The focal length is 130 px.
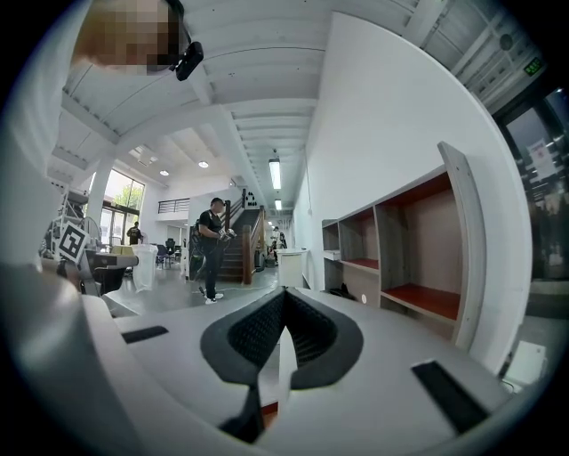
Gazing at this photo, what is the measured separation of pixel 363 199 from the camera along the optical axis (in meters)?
0.674

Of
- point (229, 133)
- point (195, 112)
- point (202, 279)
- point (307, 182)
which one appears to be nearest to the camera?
point (195, 112)

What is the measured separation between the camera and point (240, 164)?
99.15 inches

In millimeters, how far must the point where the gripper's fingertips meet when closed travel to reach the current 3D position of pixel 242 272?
3317

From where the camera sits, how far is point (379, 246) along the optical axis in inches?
14.36

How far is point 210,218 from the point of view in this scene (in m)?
1.883

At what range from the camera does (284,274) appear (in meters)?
1.913

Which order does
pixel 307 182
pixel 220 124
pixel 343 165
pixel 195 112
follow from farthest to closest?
pixel 307 182, pixel 220 124, pixel 195 112, pixel 343 165

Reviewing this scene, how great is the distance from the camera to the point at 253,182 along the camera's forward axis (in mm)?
3413

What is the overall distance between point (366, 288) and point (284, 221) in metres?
4.156

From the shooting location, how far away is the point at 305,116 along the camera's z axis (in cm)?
166.1

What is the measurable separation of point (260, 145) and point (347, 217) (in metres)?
2.321

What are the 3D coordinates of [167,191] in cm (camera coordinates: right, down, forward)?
(-465.5, -113.8, 408.8)

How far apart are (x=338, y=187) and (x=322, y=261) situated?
2.991ft

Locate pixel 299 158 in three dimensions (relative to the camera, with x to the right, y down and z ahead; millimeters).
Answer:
(240, -1361, 2720)

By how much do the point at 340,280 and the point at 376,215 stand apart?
2.368 ft

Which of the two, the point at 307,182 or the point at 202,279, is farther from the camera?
the point at 202,279

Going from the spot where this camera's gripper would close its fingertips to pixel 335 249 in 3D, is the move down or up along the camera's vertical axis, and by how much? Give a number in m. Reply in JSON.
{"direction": "down", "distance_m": 0.160}

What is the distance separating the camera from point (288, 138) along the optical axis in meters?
2.132

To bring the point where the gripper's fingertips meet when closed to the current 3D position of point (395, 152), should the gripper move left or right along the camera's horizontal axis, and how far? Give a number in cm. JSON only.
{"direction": "right", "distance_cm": 41.8}

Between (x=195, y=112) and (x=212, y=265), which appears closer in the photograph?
(x=195, y=112)

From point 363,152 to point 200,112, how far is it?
1.821 m

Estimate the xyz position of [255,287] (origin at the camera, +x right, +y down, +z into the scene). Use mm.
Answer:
(-685, 1392, 2624)

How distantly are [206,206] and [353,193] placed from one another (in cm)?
399.2

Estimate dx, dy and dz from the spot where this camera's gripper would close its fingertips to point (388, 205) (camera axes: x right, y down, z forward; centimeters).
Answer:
(34.1, -10.6, 27.5)

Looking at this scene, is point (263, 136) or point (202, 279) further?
point (202, 279)

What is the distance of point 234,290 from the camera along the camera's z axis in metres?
2.332
